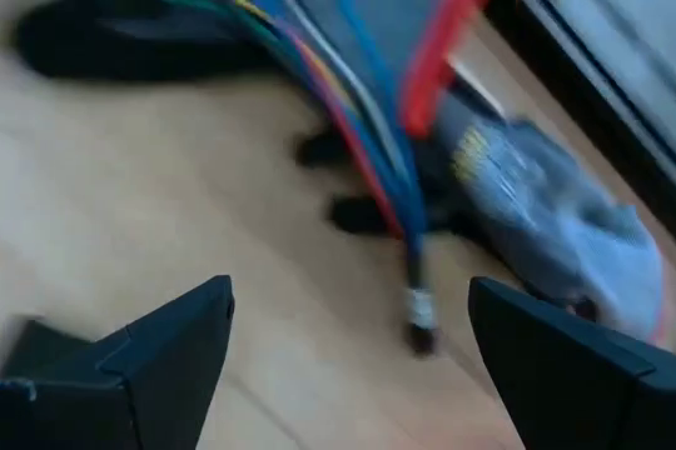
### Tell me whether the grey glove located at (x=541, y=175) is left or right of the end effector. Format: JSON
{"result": "right"}

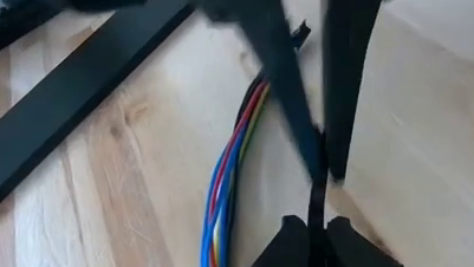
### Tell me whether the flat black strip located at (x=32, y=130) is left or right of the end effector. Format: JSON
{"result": "left"}

